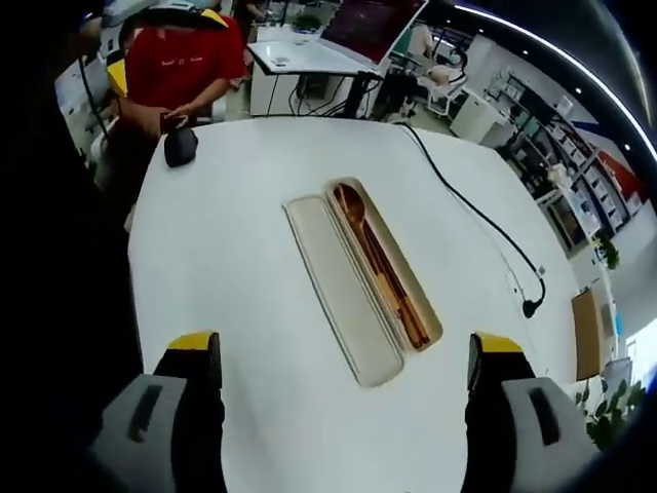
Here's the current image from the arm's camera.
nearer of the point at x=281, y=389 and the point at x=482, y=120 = The point at x=281, y=389.
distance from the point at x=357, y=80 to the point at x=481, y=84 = 436.4 centimeters.
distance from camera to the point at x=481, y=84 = 272.2 centimeters.
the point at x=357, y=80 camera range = 54.8 centimeters.
